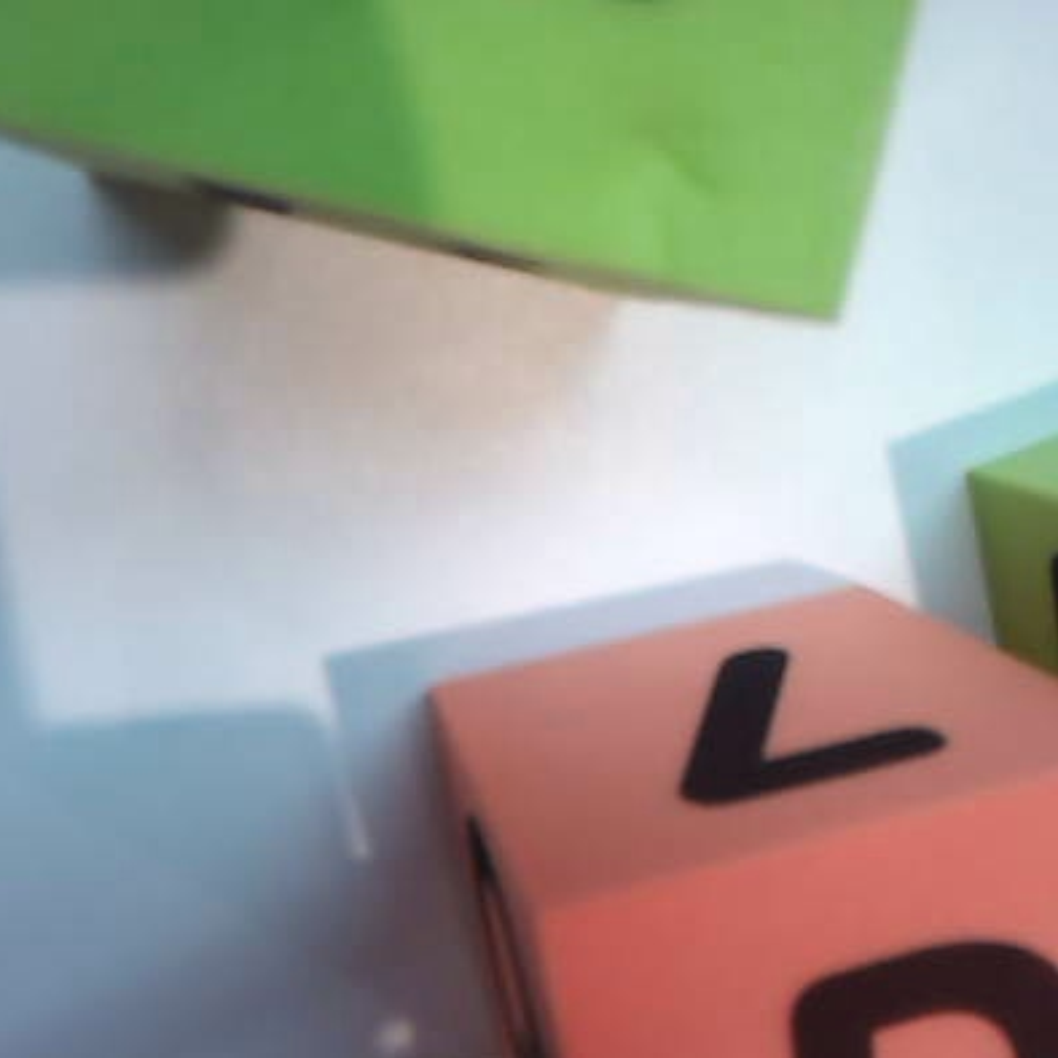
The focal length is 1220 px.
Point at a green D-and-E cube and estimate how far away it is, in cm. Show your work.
Pixel: (637, 146)
Opposite edges: (73, 157), (876, 157)
Size in the image = 876 - 73 = 803 px
Actual size ≈ 4.9 cm
Distance from the camera = focal length · actual size / size in the image = 1220 · 4.9 / 803 = 7.4 cm
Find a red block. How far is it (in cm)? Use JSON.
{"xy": [831, 874], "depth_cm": 8.2}
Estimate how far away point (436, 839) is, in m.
0.135
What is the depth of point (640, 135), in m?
0.070
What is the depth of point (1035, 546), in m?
0.130
